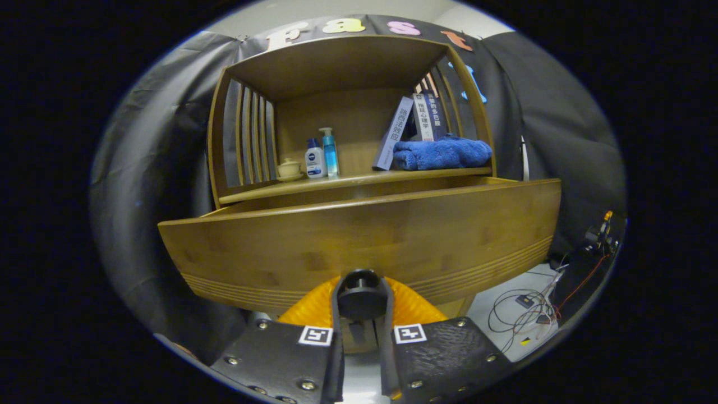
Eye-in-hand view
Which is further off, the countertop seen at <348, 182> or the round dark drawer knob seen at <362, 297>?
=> The countertop.
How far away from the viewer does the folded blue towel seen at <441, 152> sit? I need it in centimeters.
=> 28.5 cm.
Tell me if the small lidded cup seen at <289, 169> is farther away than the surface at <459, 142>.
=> Yes.
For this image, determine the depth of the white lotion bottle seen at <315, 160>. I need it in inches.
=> 21.2 in.
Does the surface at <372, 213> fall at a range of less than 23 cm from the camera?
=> Yes.
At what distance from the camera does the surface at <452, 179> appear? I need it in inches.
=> 12.9 in.
